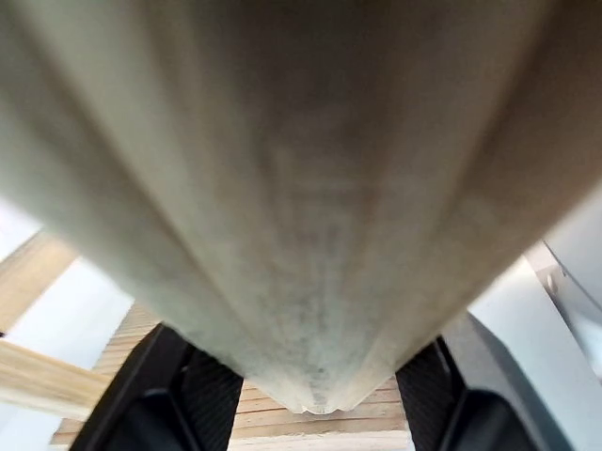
When the point at (x=403, y=361) and the point at (x=267, y=66) are compared by camera distance, the farther is the point at (x=403, y=361).
The distance from the camera to the point at (x=546, y=322) is 219 millimeters.
The distance of the point at (x=267, y=66) from the point at (x=146, y=122) is about 17 millimeters.
The front-to-back separation from the point at (x=220, y=223) back to the point at (x=540, y=317) is 181 millimeters.
